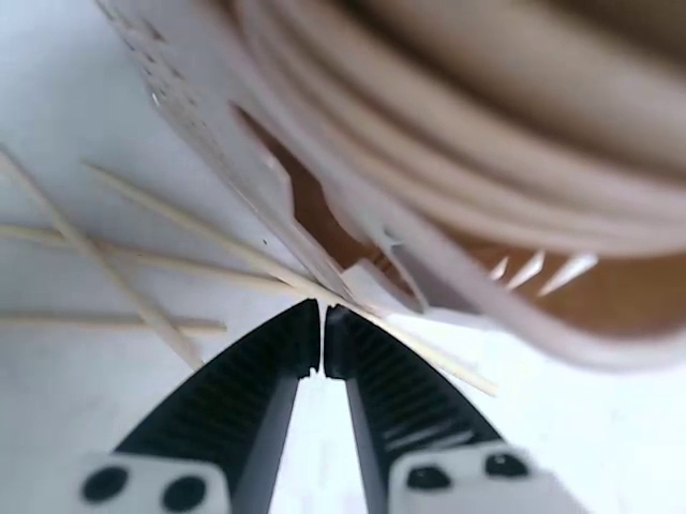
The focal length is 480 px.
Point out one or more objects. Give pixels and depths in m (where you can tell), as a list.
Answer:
- thin chopstick (192, 227): 0.198 m
- basket (269, 161)

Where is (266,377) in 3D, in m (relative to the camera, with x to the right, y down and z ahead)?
(-0.019, 0.026, 0.105)

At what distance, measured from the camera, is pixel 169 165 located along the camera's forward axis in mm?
201

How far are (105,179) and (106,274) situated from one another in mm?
39

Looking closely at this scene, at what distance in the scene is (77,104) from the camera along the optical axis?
0.200m

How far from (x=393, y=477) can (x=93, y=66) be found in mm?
206

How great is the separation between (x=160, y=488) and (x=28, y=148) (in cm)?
17.9

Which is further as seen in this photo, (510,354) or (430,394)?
(510,354)

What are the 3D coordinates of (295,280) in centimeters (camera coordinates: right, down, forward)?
(-2.4, 0.9, 19.9)

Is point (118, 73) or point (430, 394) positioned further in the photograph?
point (118, 73)

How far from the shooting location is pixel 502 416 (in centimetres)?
20.2

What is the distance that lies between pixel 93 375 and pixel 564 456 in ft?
0.629

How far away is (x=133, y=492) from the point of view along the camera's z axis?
0.070 metres

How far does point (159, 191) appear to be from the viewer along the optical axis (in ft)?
0.652

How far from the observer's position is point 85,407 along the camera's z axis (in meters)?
0.184

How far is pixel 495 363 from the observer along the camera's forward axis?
0.671 ft

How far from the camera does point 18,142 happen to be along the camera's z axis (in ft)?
0.640
